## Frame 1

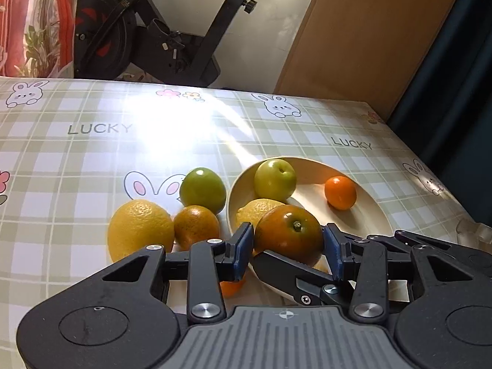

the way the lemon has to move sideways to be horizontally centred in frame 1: right.
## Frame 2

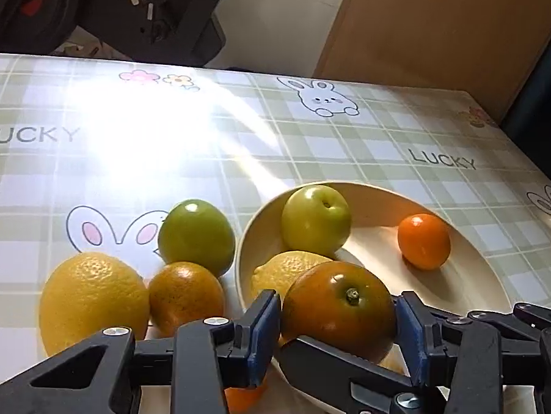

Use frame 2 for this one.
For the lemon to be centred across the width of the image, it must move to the right.
